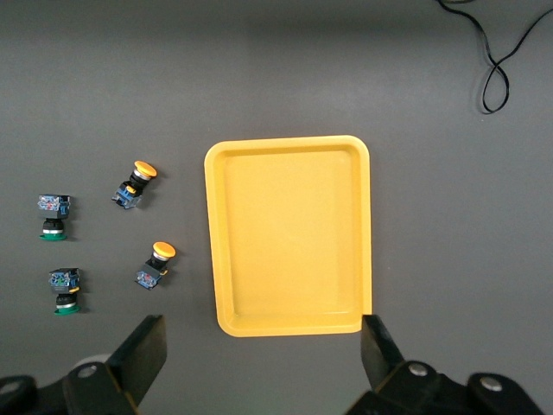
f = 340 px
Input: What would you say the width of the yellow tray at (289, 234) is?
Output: 267 mm.
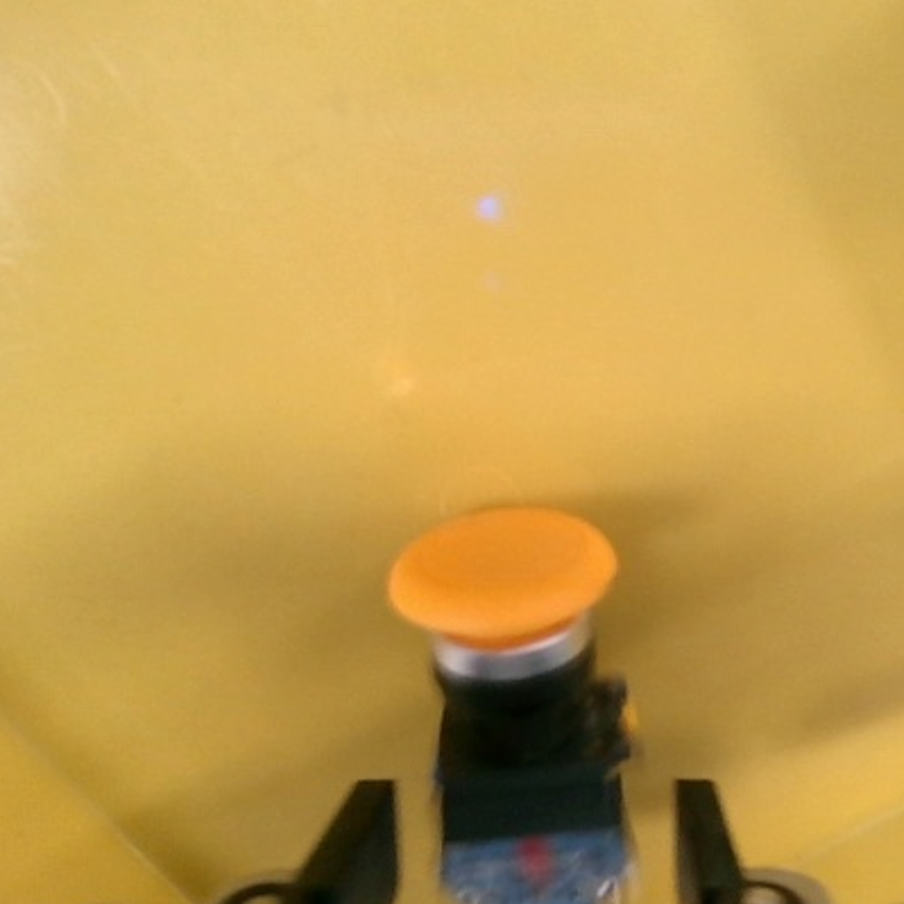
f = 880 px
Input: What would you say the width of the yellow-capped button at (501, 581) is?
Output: 39 mm.
